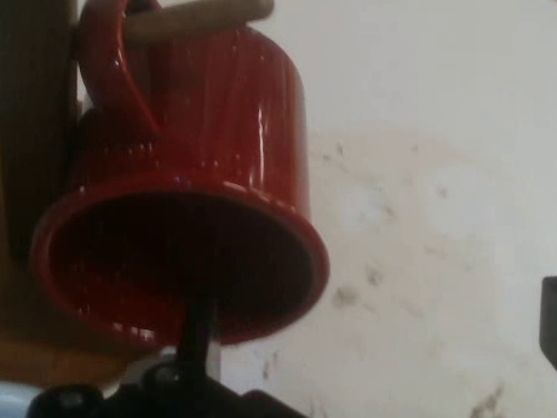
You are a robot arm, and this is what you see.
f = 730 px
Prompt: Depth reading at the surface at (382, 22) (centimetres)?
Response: I'd say 47.7 cm.

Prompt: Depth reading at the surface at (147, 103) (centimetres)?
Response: I'd say 23.4 cm.

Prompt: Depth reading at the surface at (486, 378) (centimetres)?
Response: I'd say 35.8 cm.

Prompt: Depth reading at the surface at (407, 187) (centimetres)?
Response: I'd say 40.9 cm.

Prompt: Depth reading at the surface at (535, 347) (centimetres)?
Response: I'd say 37.6 cm.

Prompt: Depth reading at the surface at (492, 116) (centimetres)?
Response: I'd say 45.7 cm.

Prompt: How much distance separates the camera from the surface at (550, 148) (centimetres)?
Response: The camera is 45.5 cm from the surface at (550, 148).

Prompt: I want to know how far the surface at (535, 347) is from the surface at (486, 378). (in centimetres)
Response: That's roughly 3.6 cm.

